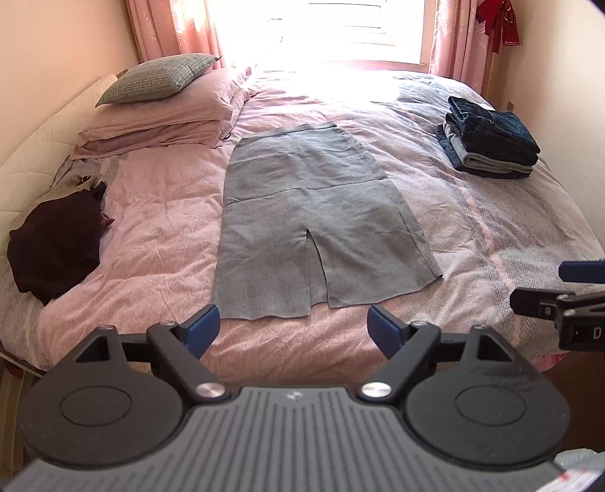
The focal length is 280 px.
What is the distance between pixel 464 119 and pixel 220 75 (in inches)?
36.29

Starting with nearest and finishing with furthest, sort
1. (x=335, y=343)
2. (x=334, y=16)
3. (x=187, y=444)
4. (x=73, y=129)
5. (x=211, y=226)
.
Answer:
(x=187, y=444), (x=335, y=343), (x=211, y=226), (x=73, y=129), (x=334, y=16)

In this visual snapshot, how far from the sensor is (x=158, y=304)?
19.61 inches

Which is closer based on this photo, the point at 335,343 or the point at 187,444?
the point at 187,444

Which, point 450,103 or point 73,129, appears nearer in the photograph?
point 450,103

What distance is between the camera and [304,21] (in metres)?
2.11

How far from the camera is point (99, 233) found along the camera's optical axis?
62.1 cm

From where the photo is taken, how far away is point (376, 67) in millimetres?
1823

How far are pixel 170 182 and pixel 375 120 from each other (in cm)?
74.8

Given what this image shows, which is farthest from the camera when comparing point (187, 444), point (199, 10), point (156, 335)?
point (199, 10)

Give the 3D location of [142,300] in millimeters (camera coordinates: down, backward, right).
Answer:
(112, -506, -324)

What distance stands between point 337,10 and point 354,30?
0.893 feet

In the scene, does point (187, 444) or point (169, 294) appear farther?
point (169, 294)

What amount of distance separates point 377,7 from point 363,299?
9.443 feet

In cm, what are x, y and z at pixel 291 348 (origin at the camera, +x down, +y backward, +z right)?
(17.0, -45.1, -1.8)

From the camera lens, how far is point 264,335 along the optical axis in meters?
0.47

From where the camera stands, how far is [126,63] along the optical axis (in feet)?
4.95

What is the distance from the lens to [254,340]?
1.517 feet

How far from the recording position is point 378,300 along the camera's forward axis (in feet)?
1.68

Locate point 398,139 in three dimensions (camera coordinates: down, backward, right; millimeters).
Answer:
(-356, -871, 327)

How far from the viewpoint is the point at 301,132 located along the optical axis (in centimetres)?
92.6

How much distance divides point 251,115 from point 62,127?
94.1 cm

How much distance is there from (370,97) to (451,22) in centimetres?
124.3
